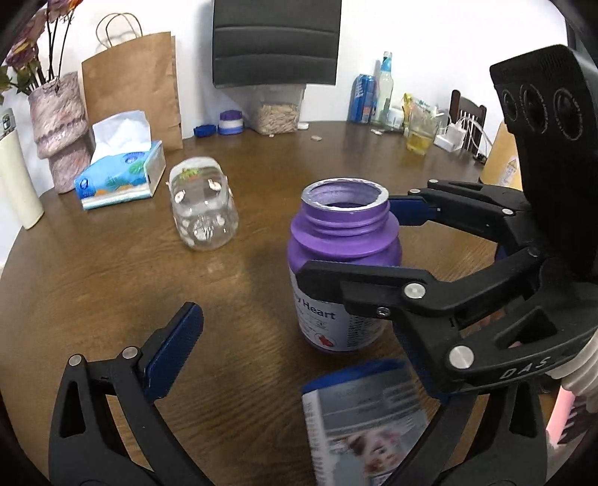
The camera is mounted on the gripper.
Input: Tell me which of the tissue box at (121, 176) and the spot at (376, 257) sits nearer to the lens. Tell me briefly.
Output: Closer: the spot at (376, 257)
Input: Tell me which of the grain container at (276, 112) and the blurred blue-and-white label at (362, 422) sits nearer to the lens. Tell me briefly.
Output: Closer: the blurred blue-and-white label
Input: Tell me which of the spot at (125, 99) and the spot at (248, 262) sits nearer to the lens. Tell me briefly.
Output: Closer: the spot at (248, 262)
Input: Tell me which of the paper bag at (131, 82) and the spot at (360, 77) sits nearer to the lens. Tell me briefly.
Output: Closer: the paper bag at (131, 82)
Input: Tell me which of the spot at (244, 160) and the spot at (197, 244) sits nearer to the lens. Tell me briefly.
Output: Closer: the spot at (197, 244)
